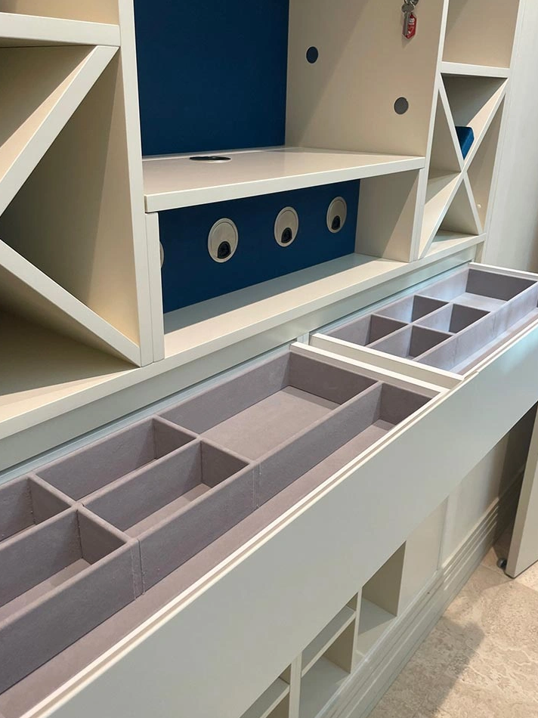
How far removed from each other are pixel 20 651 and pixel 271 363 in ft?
2.16

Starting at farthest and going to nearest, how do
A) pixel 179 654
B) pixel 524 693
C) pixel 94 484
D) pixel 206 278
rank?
pixel 524 693, pixel 206 278, pixel 94 484, pixel 179 654

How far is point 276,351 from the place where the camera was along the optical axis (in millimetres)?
1226

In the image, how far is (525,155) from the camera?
1.96 meters

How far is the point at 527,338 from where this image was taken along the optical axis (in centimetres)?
127

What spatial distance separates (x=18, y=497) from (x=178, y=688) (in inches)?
13.2

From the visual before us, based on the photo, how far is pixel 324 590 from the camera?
0.86m

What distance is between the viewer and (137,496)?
0.90m

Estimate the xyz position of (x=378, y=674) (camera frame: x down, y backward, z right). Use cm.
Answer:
(99, -203, 34)

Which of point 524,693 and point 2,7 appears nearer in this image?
point 2,7

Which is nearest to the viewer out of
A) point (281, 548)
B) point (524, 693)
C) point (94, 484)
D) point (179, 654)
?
point (179, 654)

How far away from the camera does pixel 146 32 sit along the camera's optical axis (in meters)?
1.11

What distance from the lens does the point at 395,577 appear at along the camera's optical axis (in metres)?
2.03

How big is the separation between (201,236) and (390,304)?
49cm

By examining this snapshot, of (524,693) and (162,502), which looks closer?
(162,502)

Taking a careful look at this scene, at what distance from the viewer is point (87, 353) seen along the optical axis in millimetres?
941

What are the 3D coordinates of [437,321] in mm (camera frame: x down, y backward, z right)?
(-88, -1509, 396)

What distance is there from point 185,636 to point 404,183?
3.64 ft

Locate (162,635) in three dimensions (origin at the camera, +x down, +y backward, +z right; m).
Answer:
(0.26, -0.60, -0.10)

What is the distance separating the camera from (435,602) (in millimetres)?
2296

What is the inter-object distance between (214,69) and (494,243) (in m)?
1.07

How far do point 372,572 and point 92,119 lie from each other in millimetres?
755

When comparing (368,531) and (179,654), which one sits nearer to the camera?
(179,654)
